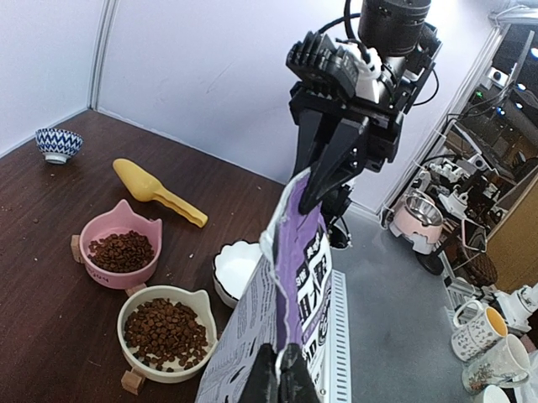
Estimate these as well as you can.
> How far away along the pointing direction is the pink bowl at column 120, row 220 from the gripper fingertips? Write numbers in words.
Thirty-one centimetres.
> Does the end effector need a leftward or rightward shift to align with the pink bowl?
Left.
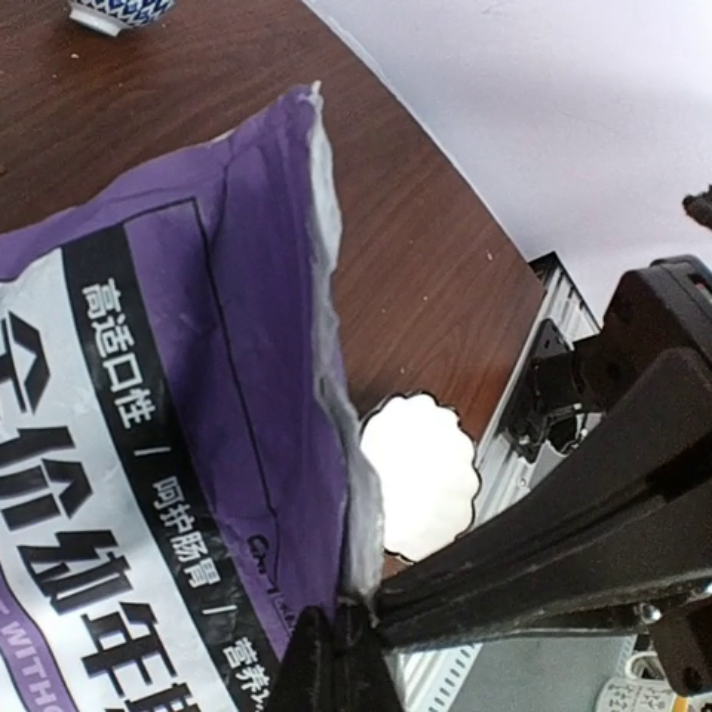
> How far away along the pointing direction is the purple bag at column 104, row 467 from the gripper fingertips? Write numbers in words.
Three centimetres.
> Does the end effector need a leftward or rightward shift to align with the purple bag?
Left.
